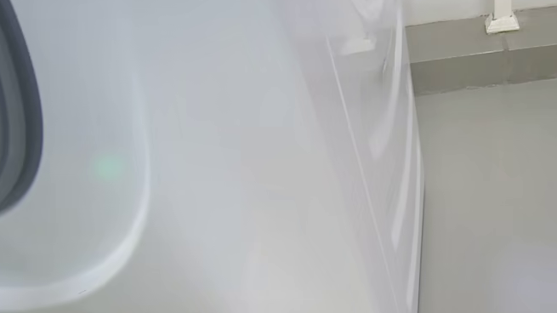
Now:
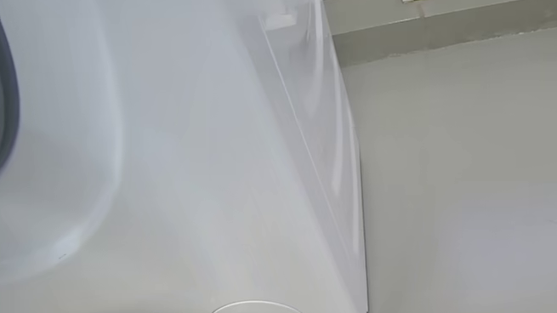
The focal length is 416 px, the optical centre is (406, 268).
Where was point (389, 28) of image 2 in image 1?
[468, 59]
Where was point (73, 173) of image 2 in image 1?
[99, 205]
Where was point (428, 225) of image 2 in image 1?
[492, 281]
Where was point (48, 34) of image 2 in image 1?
[74, 48]
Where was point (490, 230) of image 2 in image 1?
out of view
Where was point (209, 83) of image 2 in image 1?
[256, 122]
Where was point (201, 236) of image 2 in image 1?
[234, 289]
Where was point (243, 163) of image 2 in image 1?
[289, 217]
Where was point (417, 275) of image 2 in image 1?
out of view
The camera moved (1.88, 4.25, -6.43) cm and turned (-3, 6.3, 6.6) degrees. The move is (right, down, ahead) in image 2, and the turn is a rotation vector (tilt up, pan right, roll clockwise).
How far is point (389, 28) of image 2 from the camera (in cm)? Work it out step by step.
Same point in image 1: (468, 59)
Lens distortion: small
Without the rotation = (468, 59) rotated by (3, -6.3, -6.6) degrees = (397, 29)
Shift in x = 397 - 389 = 8 px, too small to triangulate
Depth ≈ 89.0 cm
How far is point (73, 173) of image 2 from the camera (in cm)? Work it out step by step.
Same point in image 1: (99, 205)
Lens distortion: too large to triangulate
Depth ≈ 30.2 cm
